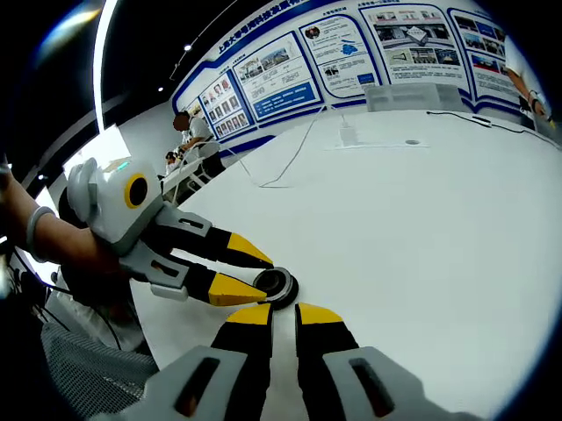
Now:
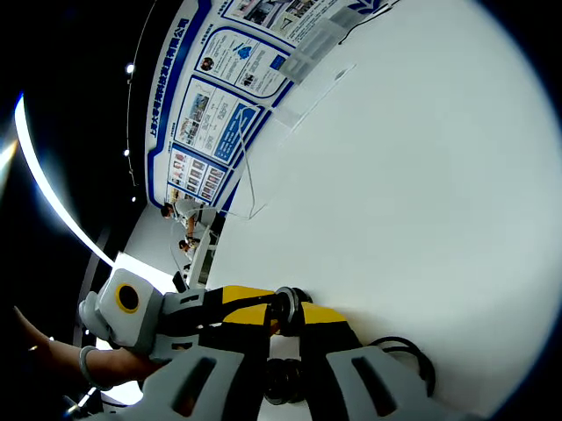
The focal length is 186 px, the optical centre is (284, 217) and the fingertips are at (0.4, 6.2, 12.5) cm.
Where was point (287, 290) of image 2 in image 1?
[286, 274]
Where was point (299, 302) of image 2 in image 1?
[293, 290]
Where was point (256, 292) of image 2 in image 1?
[259, 254]
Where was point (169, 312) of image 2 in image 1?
[161, 223]
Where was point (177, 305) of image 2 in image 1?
[174, 222]
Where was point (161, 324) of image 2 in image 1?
[147, 230]
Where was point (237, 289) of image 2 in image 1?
[244, 242]
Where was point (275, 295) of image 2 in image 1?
[273, 269]
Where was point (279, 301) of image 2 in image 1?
[275, 277]
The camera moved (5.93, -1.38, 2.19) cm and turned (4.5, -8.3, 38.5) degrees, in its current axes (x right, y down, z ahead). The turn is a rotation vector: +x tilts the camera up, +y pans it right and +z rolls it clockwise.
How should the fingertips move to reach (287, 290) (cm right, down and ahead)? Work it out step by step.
In image 1: (286, 274)
Lens distortion: small
With the camera's turn undone = (286, 274) rotated by (-4.5, 8.3, -38.5) degrees = (354, 268)
Parallax in x = 354 - 287 = 67 px
Pixels from centre = 354 - 284 = 70 px
Depth = (focal length · move right - pixels from centre · move ahead) / parallax = (186 · 5.93 - 70 · 2.19) / 67 = (1102.98 - 153.3) / 67 = 949.68 / 67 = 14.2 cm
Right of the camera ≈ 0.3 cm
Down from the camera ≈ 5.9 cm
Offset = (right, down, depth) - fingertips = (0.3, 5.9, 14.2) - (0.4, 6.2, 12.5) = (-0.1, -0.3, 1.7) cm
Between the fingers? no
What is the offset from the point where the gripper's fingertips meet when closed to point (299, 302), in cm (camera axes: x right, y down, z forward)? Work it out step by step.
In image 1: (293, 290)
Lens distortion: small
With the camera's turn undone = (293, 290) rotated by (-4.5, 8.3, -38.5) degrees = (371, 277)
Parallax in x = 371 - 299 = 72 px
Pixels from centre = 371 - 284 = 87 px
Depth = (focal length · move right - pixels from centre · move ahead) / parallax = (186 · 5.93 - 87 · 2.19) / 72 = (1102.98 - 190.53) / 72 = 912.45 / 72 = 12.7 cm
Right of the camera ≈ 1.1 cm
Down from the camera ≈ 6.3 cm
Offset = (right, down, depth) - fingertips = (1.1, 6.3, 12.7) - (0.4, 6.2, 12.5) = (0.7, 0.1, 0.2) cm
Between the fingers? yes
